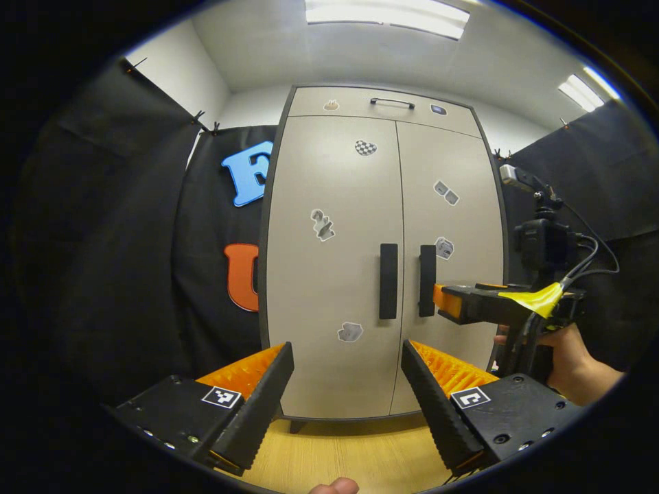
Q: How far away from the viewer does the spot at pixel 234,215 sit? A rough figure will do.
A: 846 millimetres
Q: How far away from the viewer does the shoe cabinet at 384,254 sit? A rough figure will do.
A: 340 millimetres
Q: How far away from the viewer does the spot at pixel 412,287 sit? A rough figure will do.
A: 363 millimetres
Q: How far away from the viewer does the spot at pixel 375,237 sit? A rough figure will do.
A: 375 millimetres
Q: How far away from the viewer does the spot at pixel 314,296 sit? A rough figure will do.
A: 366 millimetres
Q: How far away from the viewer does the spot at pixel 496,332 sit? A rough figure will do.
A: 351 millimetres
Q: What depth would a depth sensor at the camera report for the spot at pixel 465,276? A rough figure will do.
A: 366 millimetres
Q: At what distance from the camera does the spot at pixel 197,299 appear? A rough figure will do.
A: 744 millimetres
